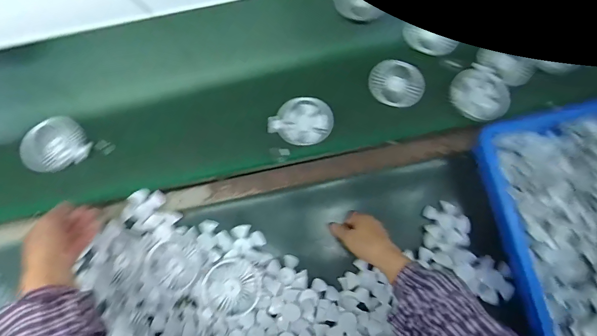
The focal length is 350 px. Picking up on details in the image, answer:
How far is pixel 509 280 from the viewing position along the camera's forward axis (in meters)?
0.621

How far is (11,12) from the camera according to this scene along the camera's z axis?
16.5cm

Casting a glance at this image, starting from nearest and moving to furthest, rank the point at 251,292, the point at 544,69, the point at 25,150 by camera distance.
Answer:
the point at 251,292 → the point at 25,150 → the point at 544,69

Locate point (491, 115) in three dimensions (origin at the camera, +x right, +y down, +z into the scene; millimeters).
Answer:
(373, -102, 671)

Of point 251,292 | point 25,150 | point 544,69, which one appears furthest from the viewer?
point 544,69

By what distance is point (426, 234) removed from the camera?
644 millimetres

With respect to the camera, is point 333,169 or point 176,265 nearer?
point 176,265

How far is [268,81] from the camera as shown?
725 mm

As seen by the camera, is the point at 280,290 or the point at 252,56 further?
the point at 252,56

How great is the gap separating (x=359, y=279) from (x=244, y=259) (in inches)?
8.13

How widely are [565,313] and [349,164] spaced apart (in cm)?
43.6

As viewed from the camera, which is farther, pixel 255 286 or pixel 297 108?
pixel 297 108

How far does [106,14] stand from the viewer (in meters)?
0.178

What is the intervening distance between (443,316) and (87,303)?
17.16 inches

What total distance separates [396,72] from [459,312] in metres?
0.470

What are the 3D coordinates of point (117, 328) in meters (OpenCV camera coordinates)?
(-0.318, 0.281, 0.609)

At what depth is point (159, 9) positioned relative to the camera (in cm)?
17.9

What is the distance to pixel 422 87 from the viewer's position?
0.699 metres

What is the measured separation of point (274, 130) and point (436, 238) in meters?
0.362

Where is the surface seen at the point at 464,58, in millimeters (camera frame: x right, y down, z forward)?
(338, -221, 705)

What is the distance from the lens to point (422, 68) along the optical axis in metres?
0.718

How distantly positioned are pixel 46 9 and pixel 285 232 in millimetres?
584

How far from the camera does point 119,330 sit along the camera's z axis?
1.989ft
